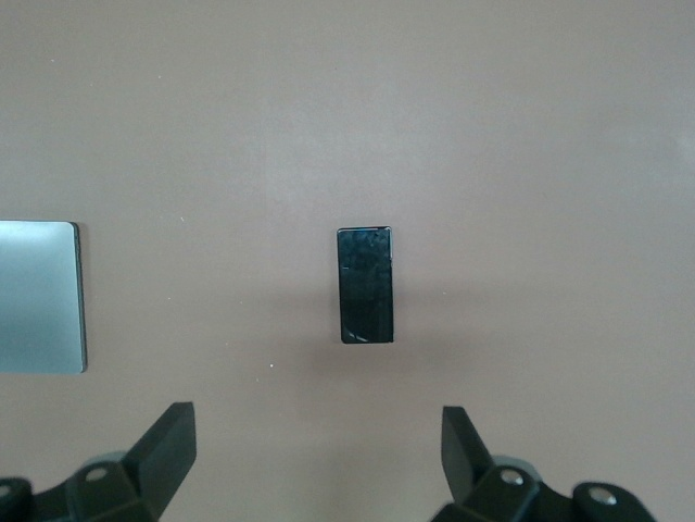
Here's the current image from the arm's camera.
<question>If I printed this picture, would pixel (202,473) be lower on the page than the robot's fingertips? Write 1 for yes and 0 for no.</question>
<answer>1</answer>
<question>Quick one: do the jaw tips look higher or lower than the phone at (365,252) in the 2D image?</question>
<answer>lower</answer>
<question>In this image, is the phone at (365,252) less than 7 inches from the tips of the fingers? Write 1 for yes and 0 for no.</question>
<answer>0</answer>
